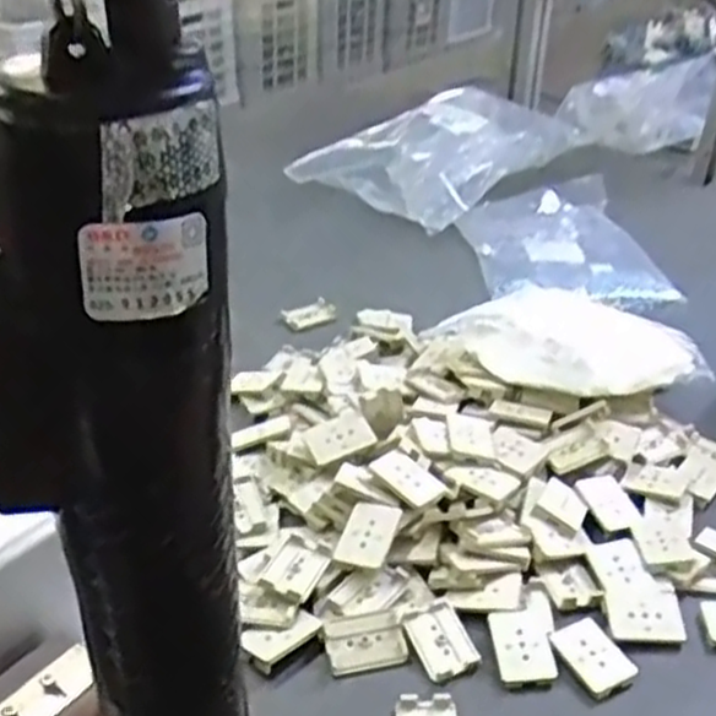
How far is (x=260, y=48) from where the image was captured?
229.5cm

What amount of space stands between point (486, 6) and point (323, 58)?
1.498 ft

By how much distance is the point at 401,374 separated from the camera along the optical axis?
1.942 ft

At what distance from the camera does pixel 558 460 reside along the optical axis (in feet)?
1.746

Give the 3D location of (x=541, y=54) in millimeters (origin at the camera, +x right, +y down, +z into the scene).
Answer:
(195, -320, 998)

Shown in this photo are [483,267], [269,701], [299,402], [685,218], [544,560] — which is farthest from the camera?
[685,218]

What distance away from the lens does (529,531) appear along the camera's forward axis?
48.1 cm

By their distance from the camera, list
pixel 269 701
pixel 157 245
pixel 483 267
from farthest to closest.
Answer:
pixel 483 267
pixel 269 701
pixel 157 245

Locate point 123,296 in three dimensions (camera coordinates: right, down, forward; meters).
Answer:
(-0.039, -0.010, 0.154)

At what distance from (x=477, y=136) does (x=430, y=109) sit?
2.07 inches

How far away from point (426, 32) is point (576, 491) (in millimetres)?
2207

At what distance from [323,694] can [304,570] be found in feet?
0.218

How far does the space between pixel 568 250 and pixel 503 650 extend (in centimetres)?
44.3

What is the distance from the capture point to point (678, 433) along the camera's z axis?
57.3 centimetres

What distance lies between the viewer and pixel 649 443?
1.838 ft

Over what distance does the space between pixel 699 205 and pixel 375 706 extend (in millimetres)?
684

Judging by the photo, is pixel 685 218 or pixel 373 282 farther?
pixel 685 218

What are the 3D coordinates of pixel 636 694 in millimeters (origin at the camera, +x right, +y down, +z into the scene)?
(130, 156, 415)

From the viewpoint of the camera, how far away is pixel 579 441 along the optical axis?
0.538m

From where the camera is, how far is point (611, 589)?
462 millimetres

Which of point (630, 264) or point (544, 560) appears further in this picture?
point (630, 264)

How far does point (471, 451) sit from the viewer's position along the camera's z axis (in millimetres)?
525

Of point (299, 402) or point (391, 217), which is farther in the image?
point (391, 217)
